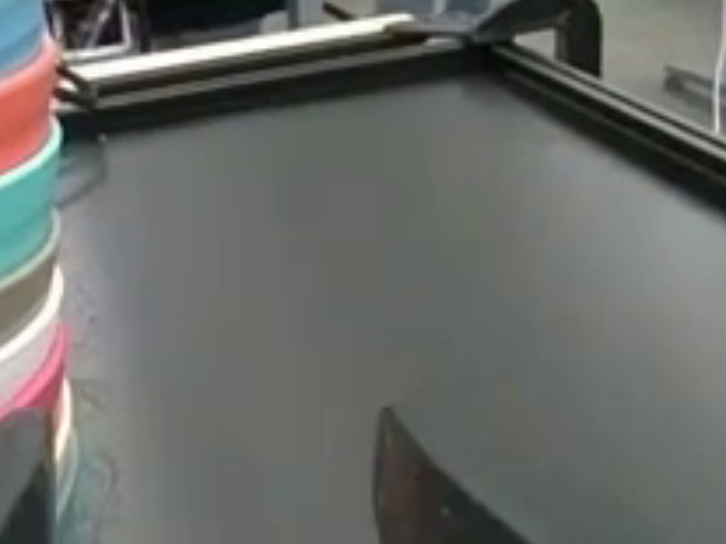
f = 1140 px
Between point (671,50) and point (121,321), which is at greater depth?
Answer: point (671,50)
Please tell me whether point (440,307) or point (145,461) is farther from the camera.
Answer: point (440,307)
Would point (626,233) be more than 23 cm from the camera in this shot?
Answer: yes
